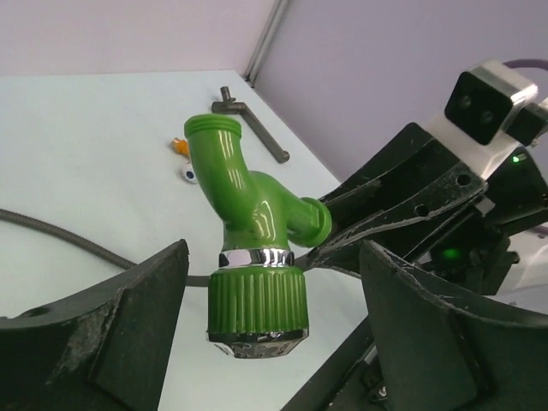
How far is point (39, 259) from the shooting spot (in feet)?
1.375

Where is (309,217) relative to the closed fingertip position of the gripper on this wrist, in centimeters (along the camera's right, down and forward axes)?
(1.8, -1.3, 2.1)

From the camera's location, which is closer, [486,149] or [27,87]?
[486,149]

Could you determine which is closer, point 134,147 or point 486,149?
point 486,149

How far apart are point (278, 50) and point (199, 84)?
0.252 metres

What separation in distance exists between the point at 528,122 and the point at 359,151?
0.654 m

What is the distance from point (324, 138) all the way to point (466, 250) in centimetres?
63.5

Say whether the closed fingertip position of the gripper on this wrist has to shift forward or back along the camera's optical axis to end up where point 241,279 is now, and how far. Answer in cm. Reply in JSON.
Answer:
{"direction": "back", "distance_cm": 3.1}

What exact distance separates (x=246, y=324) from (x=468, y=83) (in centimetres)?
20.5

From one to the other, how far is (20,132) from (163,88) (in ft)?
1.019

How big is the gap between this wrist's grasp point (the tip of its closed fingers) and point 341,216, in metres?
0.097

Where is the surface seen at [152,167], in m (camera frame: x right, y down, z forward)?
(-0.221, -0.073, 0.594)

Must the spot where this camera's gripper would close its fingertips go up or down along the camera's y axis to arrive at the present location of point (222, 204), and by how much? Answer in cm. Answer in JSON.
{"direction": "up", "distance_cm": 1.9}

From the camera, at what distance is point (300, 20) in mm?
847

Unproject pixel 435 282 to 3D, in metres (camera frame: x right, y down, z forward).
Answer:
(0.046, 0.022, 0.097)

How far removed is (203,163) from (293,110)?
871 mm

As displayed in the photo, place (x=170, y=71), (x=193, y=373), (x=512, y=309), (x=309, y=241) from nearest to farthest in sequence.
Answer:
(x=512, y=309)
(x=309, y=241)
(x=193, y=373)
(x=170, y=71)

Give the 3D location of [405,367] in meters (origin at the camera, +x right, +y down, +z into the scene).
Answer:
(0.037, 0.046, 0.095)

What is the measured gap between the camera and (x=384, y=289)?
0.367ft

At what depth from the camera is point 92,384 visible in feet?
0.235

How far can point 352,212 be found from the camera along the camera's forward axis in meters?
0.239

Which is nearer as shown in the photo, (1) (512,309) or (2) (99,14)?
(1) (512,309)

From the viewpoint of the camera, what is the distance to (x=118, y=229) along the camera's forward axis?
1.617 ft

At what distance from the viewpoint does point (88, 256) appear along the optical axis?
449 millimetres

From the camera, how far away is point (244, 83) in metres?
0.922

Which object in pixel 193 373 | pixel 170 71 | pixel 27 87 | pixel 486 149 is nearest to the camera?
pixel 486 149

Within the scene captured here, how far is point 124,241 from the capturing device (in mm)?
485
